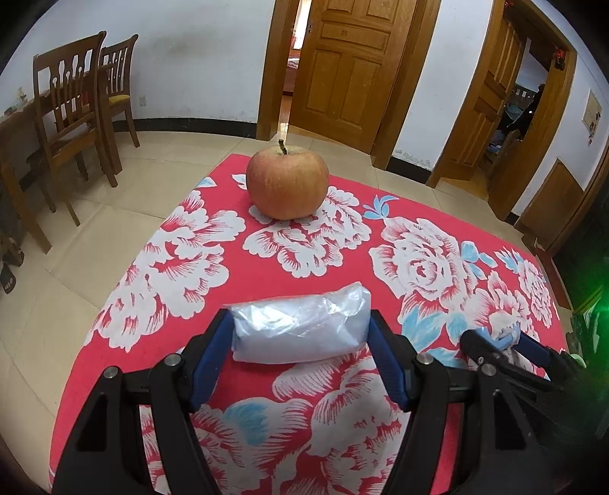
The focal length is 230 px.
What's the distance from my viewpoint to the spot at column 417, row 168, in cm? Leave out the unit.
150.6
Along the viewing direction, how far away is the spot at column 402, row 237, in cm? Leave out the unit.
22.2
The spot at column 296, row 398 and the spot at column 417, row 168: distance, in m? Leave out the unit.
1.784
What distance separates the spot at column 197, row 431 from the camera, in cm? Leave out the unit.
8.8
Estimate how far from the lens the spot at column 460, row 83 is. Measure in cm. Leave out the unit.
95.0
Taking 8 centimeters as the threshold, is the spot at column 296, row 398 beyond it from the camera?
yes
